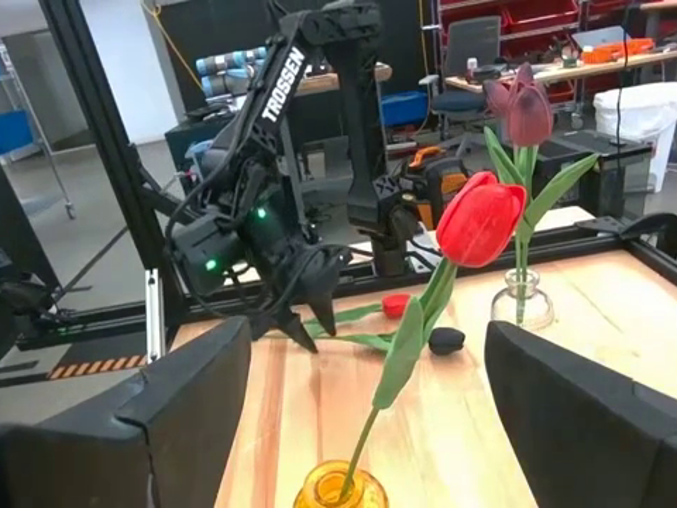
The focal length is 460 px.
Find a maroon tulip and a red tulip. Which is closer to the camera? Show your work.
Maroon tulip: pixel (528, 100), depth ≈ 32.2 cm
Red tulip: pixel (481, 218), depth ≈ 20.7 cm
Comparison: 20.7 < 32.2
Closer to the camera: red tulip
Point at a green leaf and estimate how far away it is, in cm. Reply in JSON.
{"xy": [402, 357], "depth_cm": 24.1}
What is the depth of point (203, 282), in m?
0.493
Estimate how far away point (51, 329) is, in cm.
75.2
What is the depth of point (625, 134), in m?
2.523
